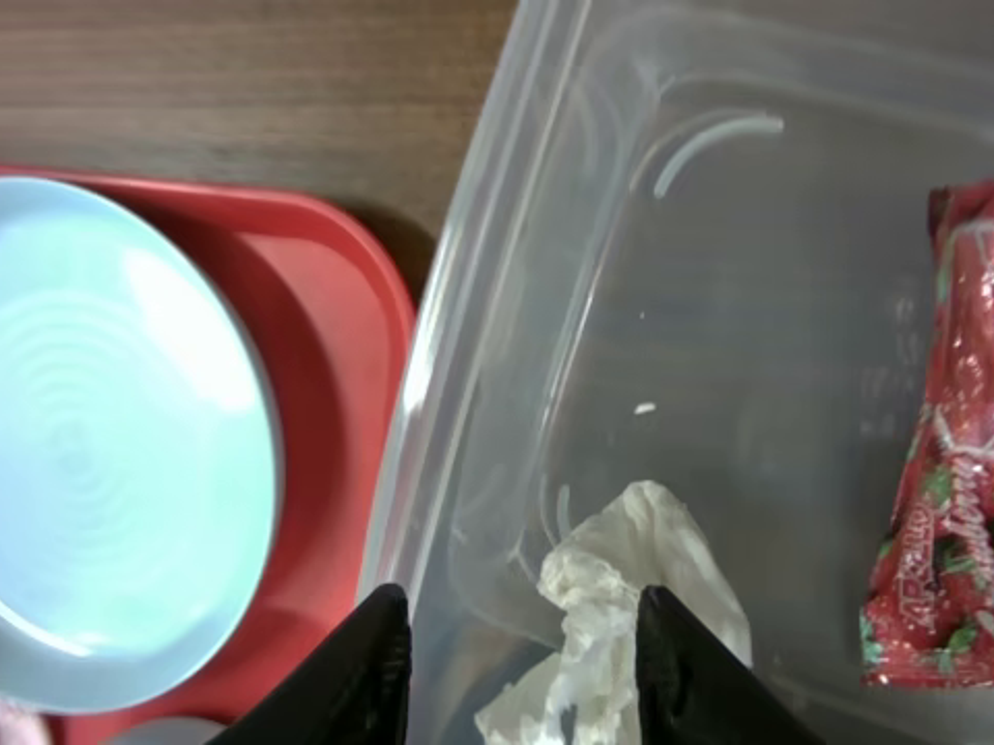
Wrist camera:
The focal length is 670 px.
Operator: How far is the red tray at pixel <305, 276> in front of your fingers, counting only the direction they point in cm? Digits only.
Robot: 13.9
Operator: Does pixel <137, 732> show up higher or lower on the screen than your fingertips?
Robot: lower
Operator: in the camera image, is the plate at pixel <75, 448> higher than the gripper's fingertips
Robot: yes
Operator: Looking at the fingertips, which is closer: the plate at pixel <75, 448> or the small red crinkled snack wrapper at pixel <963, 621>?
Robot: small red crinkled snack wrapper
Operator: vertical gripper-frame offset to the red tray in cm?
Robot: up by 0.8
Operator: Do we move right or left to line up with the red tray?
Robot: left
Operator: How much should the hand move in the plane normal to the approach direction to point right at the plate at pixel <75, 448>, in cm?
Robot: left by 16.3, then down by 5.5
